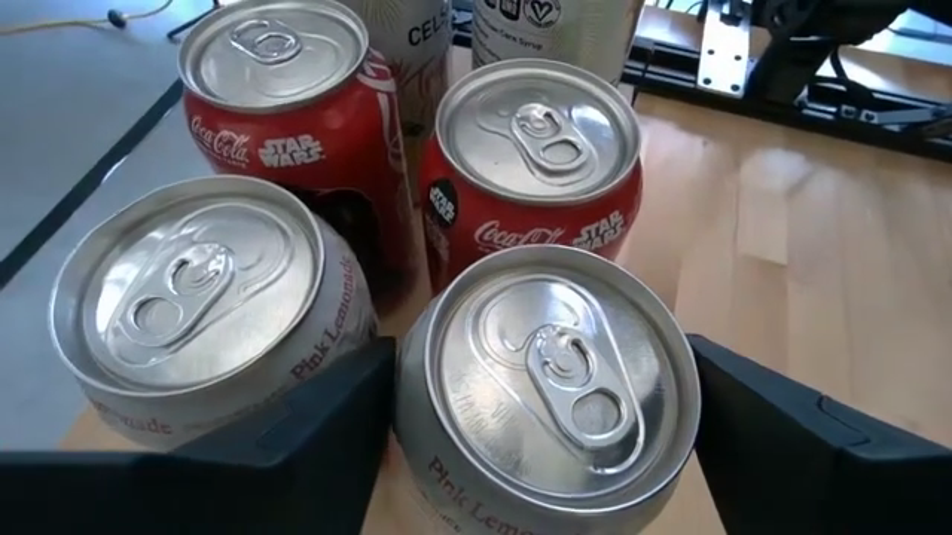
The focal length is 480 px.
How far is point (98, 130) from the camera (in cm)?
157.1
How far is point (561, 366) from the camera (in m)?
0.09
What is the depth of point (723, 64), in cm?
53.5
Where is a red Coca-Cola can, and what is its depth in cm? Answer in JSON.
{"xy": [530, 173], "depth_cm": 11.4}
